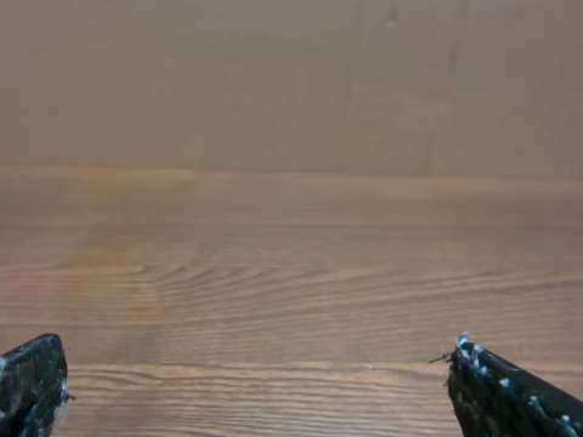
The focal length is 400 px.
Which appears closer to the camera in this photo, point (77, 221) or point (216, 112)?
point (77, 221)

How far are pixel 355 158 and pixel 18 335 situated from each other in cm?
49.8

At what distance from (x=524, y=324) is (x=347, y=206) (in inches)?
9.57

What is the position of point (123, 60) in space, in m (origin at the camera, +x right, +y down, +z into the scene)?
(-0.233, -0.219, 0.529)

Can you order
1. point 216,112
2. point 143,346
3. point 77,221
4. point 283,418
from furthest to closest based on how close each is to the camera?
point 216,112 > point 77,221 > point 143,346 > point 283,418

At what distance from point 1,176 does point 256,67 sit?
40.0 cm

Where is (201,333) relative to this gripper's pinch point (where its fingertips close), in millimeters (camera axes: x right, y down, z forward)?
(-67, 61, 227)

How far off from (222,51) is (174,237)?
0.273 meters

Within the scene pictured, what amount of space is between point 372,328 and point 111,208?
34.8cm

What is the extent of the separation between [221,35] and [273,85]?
0.097 metres

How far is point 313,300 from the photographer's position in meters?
0.369

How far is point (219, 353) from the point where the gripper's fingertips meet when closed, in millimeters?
227

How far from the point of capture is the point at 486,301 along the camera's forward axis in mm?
390

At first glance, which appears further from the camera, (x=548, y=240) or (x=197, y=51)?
(x=197, y=51)

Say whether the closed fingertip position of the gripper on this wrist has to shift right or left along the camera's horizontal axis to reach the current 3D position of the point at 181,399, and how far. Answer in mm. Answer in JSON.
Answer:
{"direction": "left", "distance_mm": 68}

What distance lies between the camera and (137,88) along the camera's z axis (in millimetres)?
548

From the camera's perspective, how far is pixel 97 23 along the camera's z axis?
50.4 centimetres

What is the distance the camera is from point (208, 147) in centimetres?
59.9

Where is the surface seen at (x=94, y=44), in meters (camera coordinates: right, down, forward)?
(-0.268, -0.237, 0.515)

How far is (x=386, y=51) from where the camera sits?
1.847ft

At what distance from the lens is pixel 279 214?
1.658 feet

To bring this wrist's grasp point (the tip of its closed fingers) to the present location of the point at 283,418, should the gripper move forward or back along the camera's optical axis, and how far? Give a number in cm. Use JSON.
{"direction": "forward", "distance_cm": 16.9}

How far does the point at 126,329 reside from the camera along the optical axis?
1.038 feet

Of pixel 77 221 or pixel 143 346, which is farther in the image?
pixel 77 221

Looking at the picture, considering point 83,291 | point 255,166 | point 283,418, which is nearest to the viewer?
point 283,418

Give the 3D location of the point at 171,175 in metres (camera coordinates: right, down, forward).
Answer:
(-0.181, -0.065, 0.585)

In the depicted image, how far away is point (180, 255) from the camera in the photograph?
1.352 ft
